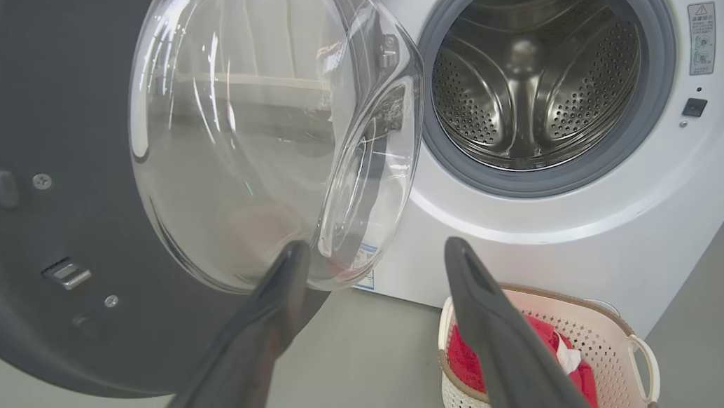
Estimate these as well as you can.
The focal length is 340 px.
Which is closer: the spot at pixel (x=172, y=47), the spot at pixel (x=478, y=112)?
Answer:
the spot at pixel (x=172, y=47)
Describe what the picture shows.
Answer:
A two-fingered gripper reaches towards an open front-loading washing machine, with a laundry basket holding red fabric on the floor in front of it.
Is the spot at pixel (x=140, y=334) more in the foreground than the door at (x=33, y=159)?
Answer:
nope
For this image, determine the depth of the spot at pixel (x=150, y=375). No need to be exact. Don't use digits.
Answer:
twenty-one centimetres
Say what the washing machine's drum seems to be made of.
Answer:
The drum seems to be made of shiny metal, probably stainless steel.
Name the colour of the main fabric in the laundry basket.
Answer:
Red
